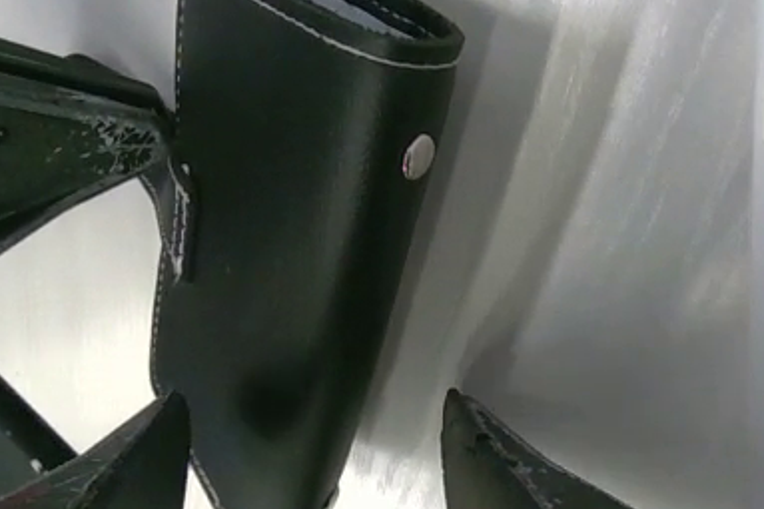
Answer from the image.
Question: How far are the tips of the gripper jaws from the card holder located at (316, 70)? Round it.
Answer: 6 centimetres

